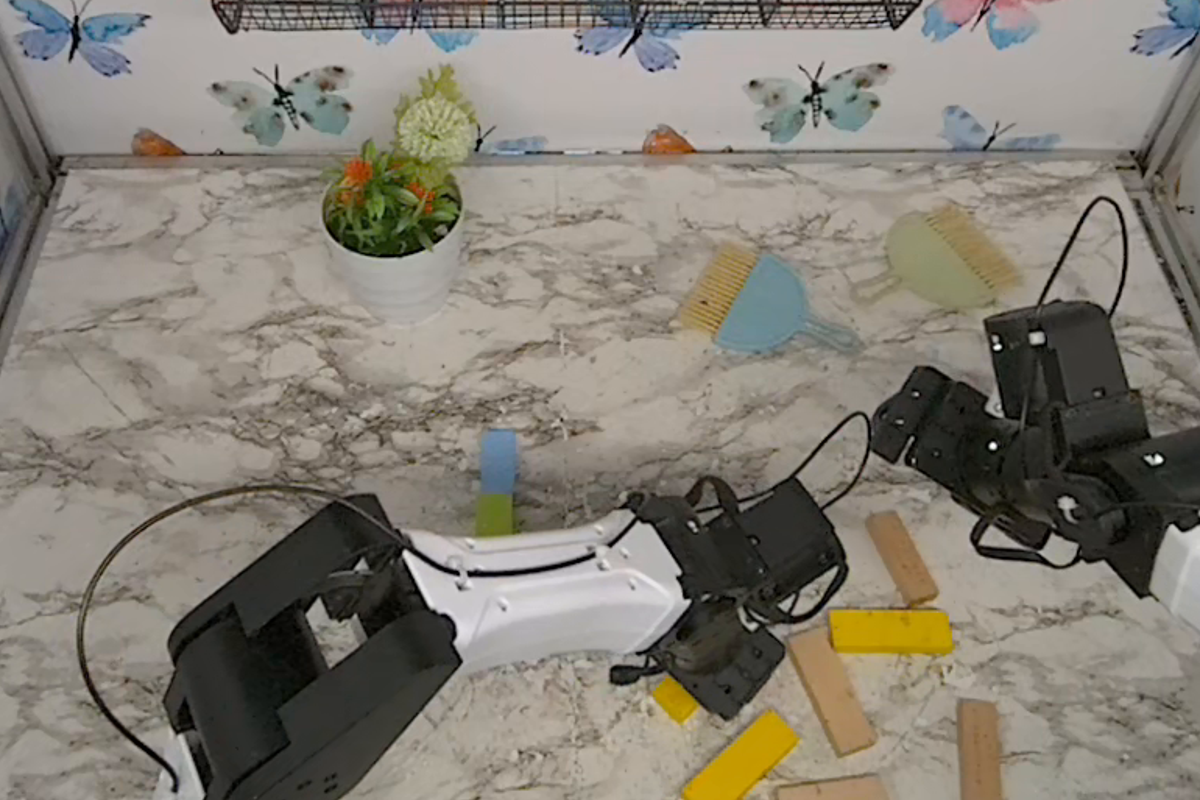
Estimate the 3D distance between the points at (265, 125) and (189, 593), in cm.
51.5
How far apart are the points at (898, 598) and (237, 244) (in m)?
0.693
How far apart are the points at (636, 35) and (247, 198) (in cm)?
43.0
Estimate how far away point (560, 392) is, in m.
1.054
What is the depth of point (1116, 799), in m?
0.837
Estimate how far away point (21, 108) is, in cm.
119.5
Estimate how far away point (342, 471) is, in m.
1.005
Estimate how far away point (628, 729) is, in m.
0.866
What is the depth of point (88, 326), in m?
1.100
